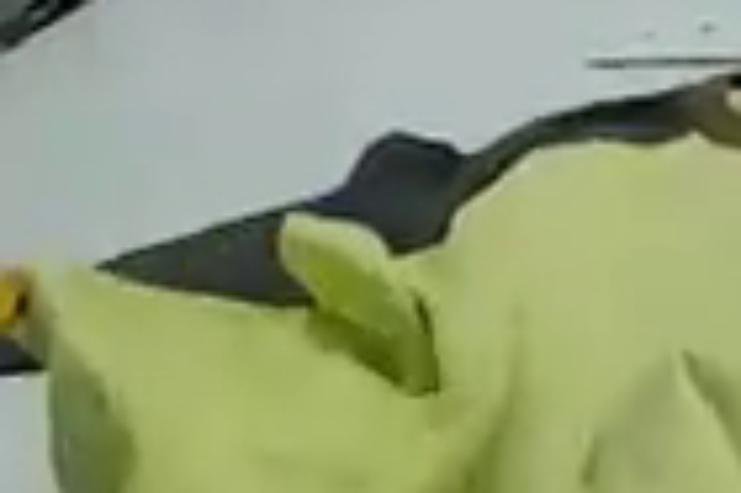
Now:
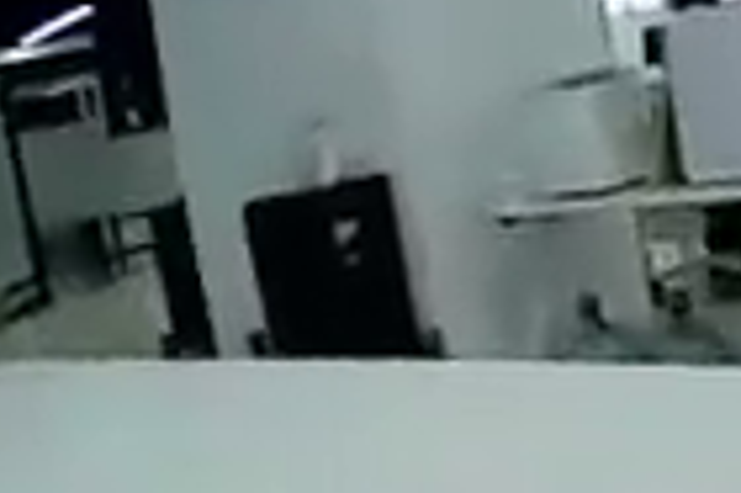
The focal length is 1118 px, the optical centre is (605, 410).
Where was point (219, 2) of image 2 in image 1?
out of view
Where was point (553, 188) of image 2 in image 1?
out of view
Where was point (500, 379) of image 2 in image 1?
out of view
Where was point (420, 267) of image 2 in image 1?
out of view
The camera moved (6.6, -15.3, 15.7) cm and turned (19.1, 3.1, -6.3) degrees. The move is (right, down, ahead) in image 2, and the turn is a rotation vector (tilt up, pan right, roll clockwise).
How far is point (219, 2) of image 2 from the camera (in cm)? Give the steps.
Same point in image 1: out of view, so can't triangulate
Depth ≈ 291.2 cm
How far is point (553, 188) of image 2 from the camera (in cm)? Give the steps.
Same point in image 1: out of view, so can't triangulate
Depth ≈ 262.4 cm
